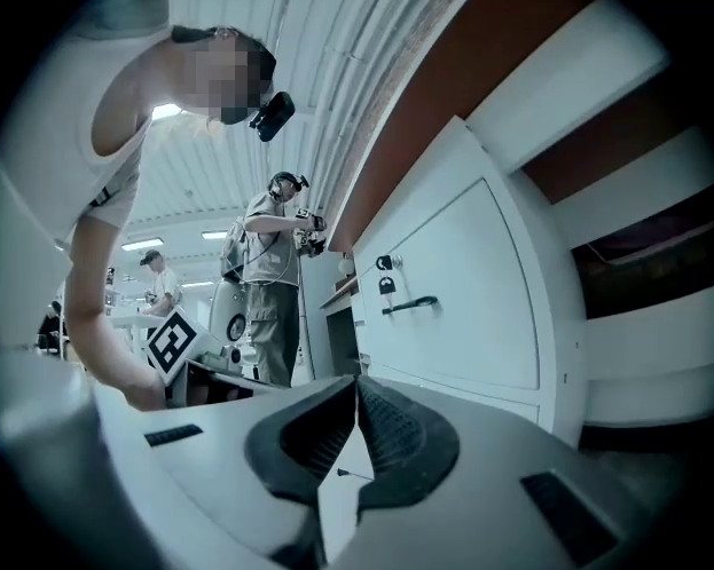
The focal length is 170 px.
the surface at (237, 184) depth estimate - 229.0 centimetres
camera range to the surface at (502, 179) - 9.9 centimetres
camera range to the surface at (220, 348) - 17.9 centimetres
